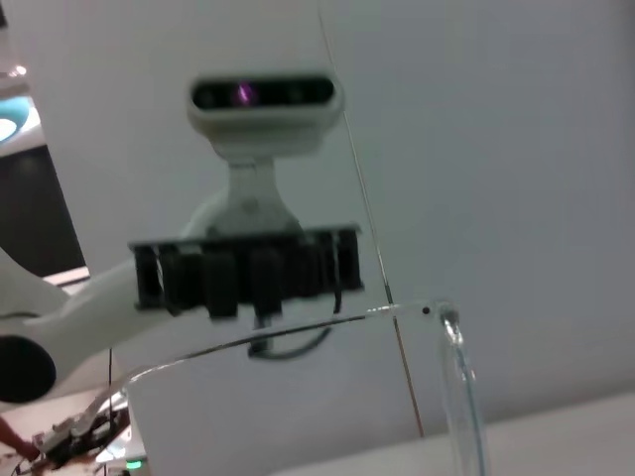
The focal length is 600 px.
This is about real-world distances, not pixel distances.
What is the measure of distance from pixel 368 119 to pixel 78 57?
371mm

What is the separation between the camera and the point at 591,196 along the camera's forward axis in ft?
2.453

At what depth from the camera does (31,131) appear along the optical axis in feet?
16.673

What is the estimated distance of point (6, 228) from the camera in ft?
17.679

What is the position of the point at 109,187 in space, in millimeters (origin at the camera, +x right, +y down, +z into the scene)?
(-281, -68, 792)

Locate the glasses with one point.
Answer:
[437,338]

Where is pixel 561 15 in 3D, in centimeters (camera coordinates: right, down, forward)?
(27.4, -26.0, 70.2)

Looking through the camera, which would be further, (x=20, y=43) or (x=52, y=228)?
(x=52, y=228)

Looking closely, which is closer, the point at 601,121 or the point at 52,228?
the point at 601,121

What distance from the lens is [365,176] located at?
0.760 m

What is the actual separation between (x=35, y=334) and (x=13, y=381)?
1.33 inches

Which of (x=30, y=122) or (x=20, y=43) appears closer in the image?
(x=20, y=43)

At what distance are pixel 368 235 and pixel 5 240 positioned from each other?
5461 millimetres

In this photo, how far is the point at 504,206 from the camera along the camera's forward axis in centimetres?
75.6

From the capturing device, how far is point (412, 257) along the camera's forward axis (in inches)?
30.65

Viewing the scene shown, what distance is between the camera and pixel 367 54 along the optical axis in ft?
2.376

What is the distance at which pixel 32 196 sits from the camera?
5307 millimetres

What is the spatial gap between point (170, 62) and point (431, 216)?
0.378m
